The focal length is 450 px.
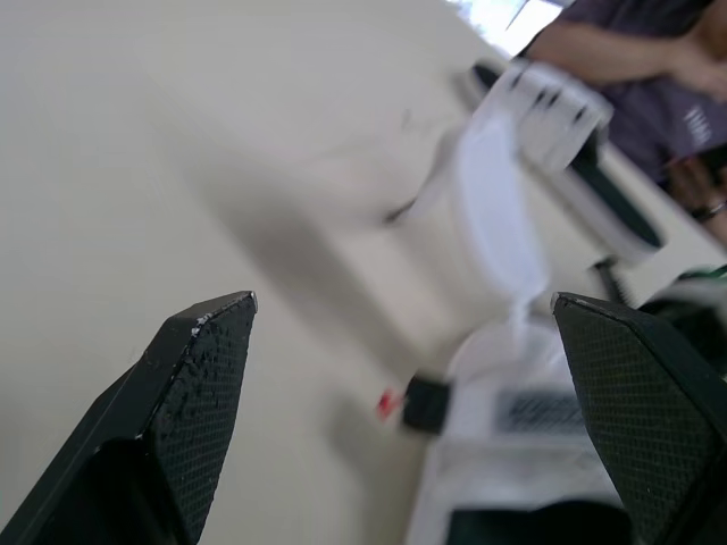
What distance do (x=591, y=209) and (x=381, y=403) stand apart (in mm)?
316

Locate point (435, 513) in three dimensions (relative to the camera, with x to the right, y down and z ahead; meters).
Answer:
(0.024, 0.083, 0.154)

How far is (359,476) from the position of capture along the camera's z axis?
0.174 meters

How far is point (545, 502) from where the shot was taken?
0.150 metres

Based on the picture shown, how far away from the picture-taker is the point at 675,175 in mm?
822

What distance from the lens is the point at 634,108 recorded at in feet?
2.960

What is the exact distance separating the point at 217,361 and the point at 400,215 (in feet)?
0.728

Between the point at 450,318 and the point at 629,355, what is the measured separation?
18.1 cm

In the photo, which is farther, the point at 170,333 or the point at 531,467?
the point at 531,467

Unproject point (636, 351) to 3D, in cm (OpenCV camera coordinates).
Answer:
(4.3, 1.2, 7.1)

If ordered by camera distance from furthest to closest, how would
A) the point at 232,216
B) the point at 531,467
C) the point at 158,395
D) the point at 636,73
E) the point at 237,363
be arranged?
the point at 636,73 → the point at 232,216 → the point at 531,467 → the point at 237,363 → the point at 158,395

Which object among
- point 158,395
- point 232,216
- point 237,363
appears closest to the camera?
point 158,395

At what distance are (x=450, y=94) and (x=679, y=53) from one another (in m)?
0.731

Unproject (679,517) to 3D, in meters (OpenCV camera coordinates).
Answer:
(0.044, 0.034, 0.062)

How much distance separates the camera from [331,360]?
20.0 centimetres

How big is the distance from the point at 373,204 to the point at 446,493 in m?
0.175

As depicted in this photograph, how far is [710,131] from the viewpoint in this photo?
91.2 centimetres

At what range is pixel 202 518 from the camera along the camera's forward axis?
0.070 m

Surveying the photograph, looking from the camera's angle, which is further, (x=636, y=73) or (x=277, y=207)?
(x=636, y=73)

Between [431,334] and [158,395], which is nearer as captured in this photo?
[158,395]

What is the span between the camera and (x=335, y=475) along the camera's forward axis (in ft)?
0.554

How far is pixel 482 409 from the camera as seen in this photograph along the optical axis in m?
0.172

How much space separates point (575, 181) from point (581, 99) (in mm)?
74
